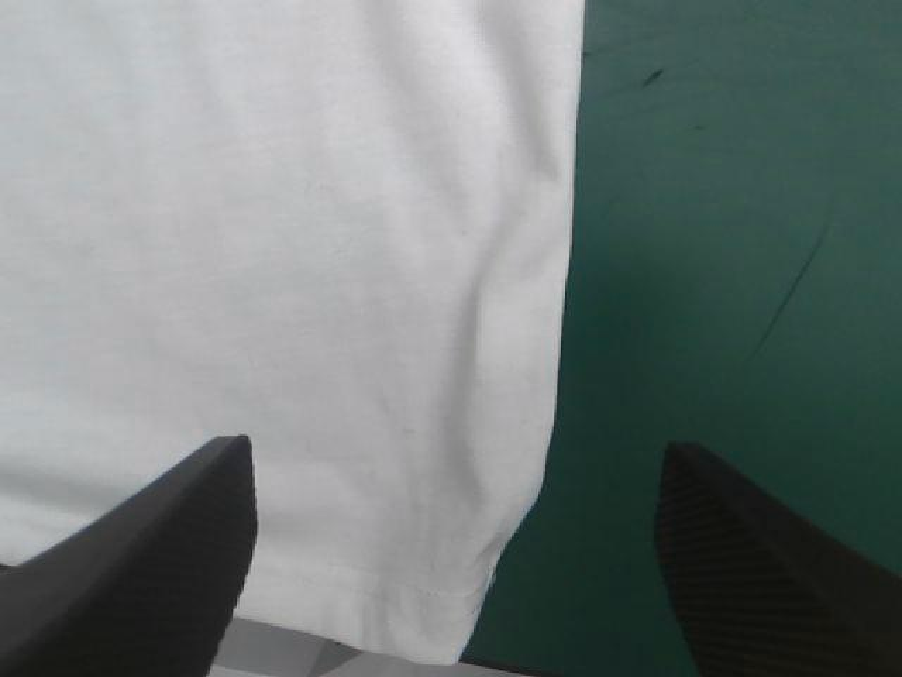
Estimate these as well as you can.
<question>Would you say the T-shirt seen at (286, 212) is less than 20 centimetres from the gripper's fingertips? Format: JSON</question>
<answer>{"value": true}</answer>
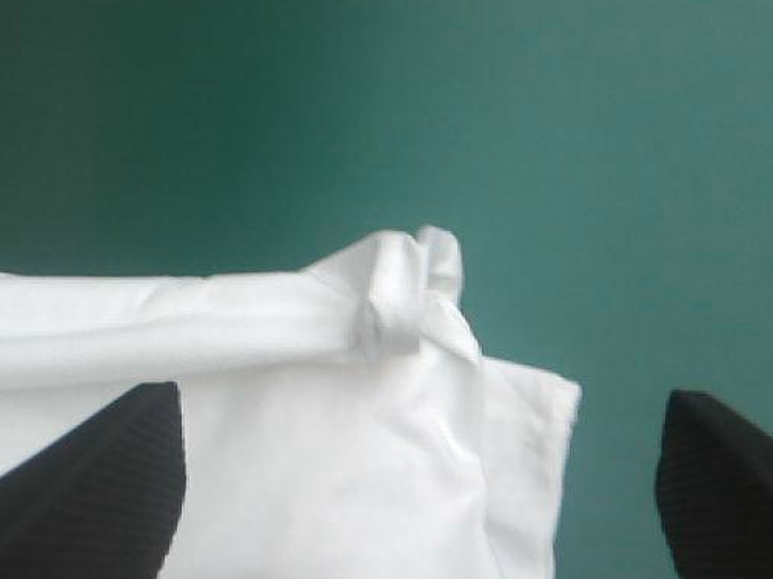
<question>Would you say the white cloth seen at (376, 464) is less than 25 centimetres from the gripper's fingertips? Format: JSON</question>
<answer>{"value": true}</answer>
